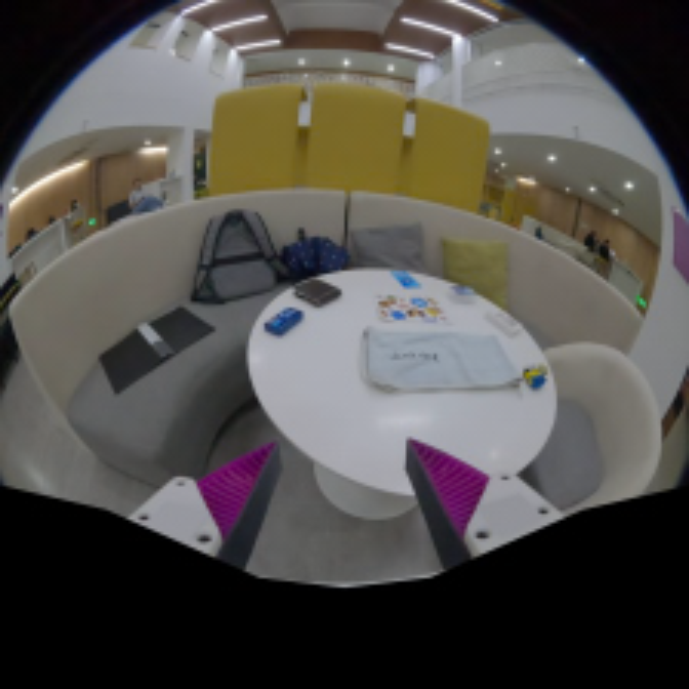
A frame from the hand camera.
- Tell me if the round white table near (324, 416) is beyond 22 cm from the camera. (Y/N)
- Y
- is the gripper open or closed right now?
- the gripper is open, with a clear gap between its two fingers.
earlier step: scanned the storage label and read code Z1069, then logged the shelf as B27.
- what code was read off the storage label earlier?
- the code read off the label was Z1069.
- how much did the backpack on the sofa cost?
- i can't tell what the backpack cost from a photo.
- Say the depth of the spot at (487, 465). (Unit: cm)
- About 38.4 cm
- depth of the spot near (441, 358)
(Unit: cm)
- About 57.7 cm
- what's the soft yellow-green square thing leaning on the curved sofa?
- it's a cushion.
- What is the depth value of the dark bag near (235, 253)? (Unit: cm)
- About 120.5 cm
